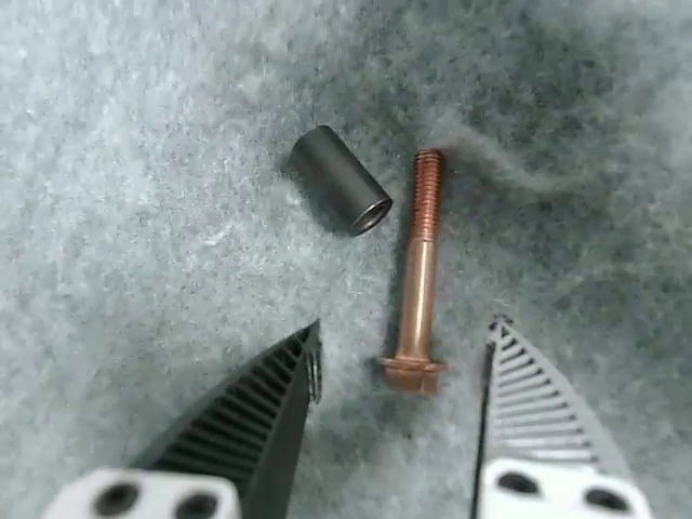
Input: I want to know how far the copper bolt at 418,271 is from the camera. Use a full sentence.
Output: From the viewpoint of this photo, the copper bolt at 418,271 is 0.148 m away.
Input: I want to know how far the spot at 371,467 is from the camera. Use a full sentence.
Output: From the viewpoint of this photo, the spot at 371,467 is 0.155 m away.
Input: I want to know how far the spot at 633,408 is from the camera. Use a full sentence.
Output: From the viewpoint of this photo, the spot at 633,408 is 0.135 m away.
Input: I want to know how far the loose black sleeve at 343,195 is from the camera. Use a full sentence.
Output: From the viewpoint of this photo, the loose black sleeve at 343,195 is 0.151 m away.
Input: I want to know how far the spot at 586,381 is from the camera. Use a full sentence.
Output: From the viewpoint of this photo, the spot at 586,381 is 0.139 m away.
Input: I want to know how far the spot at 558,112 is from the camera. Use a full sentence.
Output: From the viewpoint of this photo, the spot at 558,112 is 0.146 m away.
